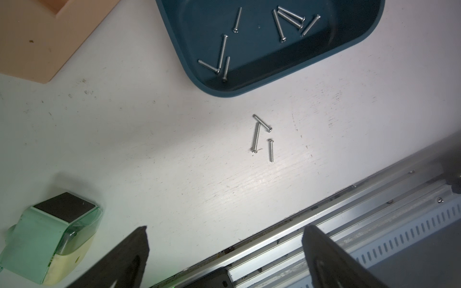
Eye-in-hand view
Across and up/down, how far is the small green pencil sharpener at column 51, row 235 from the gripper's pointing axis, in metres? 0.202 metres to the left / 0.085 metres down
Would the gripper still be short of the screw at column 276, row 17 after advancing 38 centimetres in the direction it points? no
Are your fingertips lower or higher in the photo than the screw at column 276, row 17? lower
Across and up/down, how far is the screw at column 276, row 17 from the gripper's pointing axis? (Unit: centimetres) 7.1 centimetres to the right / 13.4 centimetres up
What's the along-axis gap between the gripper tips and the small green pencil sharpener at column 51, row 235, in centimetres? 5.8 centimetres
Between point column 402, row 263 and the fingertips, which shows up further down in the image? point column 402, row 263
